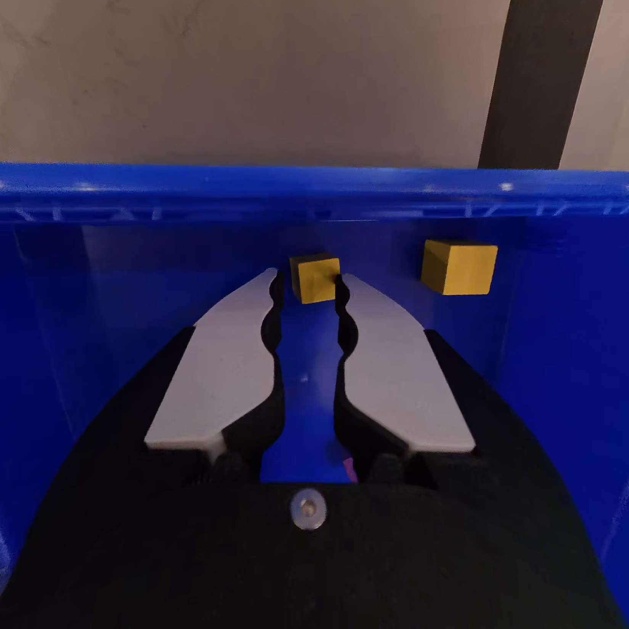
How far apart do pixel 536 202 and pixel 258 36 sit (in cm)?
13.2

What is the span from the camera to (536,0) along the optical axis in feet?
0.445

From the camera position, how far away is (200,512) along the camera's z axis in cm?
5.2

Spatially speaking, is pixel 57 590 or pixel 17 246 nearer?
pixel 57 590

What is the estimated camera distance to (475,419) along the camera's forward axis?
0.235ft

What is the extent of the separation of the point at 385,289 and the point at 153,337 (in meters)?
0.130

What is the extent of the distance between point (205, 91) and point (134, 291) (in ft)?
0.331

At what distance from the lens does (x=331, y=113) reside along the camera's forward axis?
0.460 feet

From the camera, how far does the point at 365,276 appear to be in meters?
0.170

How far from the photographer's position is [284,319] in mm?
173

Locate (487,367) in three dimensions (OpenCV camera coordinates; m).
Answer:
(0.113, 0.033, 0.205)

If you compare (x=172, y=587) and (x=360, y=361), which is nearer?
(x=172, y=587)

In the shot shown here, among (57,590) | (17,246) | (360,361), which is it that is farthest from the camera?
(17,246)

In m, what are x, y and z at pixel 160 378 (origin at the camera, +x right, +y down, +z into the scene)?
(-0.039, 0.016, 0.078)

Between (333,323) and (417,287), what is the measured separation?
0.053 metres

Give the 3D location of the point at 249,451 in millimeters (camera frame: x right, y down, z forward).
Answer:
(-15, 32, 74)

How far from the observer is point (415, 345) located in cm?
9.0

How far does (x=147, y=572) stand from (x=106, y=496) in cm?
1.8

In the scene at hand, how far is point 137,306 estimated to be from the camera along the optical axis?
15.8 centimetres

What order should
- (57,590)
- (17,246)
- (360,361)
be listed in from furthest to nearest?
1. (17,246)
2. (360,361)
3. (57,590)

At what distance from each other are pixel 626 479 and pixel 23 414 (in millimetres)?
275

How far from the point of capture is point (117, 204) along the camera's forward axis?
6.2 cm
